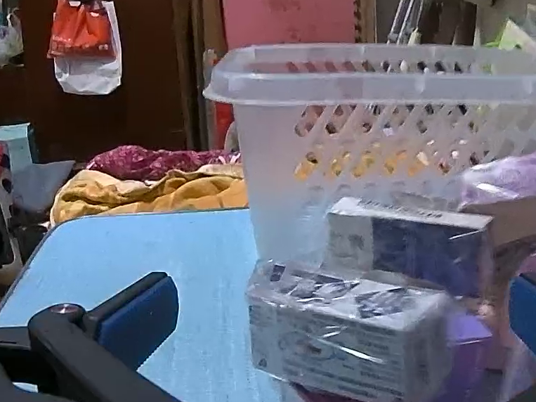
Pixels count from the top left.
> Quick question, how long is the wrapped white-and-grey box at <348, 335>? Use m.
0.068 m
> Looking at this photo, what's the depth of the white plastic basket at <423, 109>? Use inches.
11.1 in
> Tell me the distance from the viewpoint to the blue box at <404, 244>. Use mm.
222 mm
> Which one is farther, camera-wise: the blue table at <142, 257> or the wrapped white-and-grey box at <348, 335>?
the blue table
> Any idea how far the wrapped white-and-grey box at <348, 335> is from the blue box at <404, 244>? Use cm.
7.5 cm
